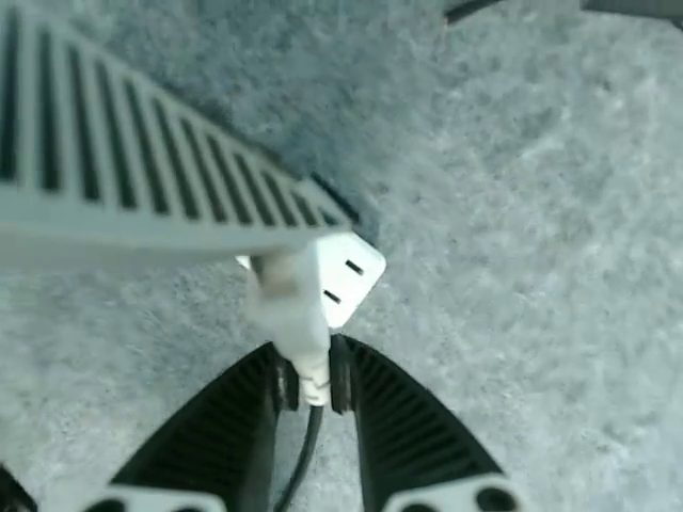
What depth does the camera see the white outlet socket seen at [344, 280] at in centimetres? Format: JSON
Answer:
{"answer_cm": 17.0}
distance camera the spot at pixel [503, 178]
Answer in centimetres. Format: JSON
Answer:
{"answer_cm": 17.4}
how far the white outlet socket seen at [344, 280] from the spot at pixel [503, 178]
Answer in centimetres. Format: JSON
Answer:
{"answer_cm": 6.8}
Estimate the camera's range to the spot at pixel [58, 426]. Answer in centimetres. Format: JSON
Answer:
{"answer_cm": 18.2}
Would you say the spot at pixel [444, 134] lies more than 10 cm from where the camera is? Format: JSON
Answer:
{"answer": true}
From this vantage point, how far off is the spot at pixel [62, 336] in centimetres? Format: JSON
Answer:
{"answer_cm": 17.6}
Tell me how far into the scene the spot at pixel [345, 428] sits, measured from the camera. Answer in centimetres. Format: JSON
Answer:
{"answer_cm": 19.1}
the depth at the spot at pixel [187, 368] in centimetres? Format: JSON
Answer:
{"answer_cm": 18.2}
